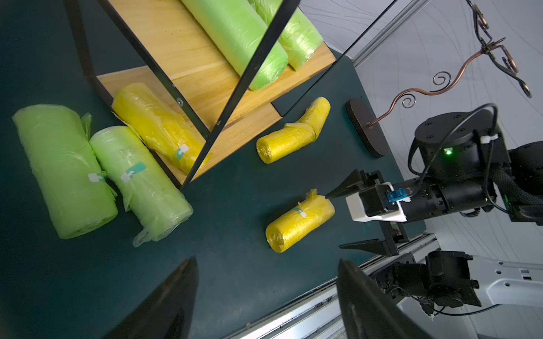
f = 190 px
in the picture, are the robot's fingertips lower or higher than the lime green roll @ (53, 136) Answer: Lower
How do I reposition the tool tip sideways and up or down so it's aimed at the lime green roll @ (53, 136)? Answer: 22.4 centimetres to the left / 2.3 centimetres up
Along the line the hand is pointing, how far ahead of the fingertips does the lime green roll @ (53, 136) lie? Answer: Around 12.7 centimetres
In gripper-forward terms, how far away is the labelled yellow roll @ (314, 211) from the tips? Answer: Around 21.2 centimetres
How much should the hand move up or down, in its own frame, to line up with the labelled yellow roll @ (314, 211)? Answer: 14.2 centimetres down
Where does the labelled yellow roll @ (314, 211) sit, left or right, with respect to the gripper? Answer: Right
